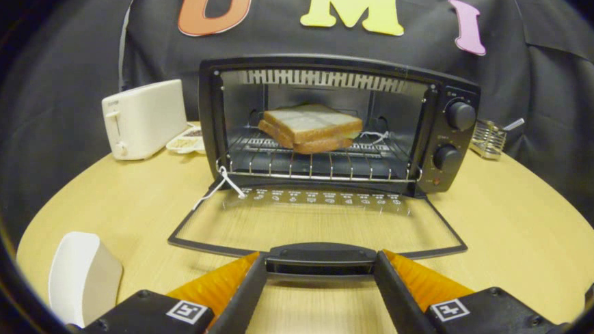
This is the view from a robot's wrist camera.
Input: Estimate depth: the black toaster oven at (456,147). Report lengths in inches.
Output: 8.3 inches
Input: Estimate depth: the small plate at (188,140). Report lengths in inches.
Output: 17.0 inches
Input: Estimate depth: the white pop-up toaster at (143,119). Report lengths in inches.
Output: 13.7 inches
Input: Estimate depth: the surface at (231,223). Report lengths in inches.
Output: 9.0 inches
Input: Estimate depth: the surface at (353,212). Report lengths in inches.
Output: 9.8 inches
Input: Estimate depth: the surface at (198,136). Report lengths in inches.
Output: 17.8 inches
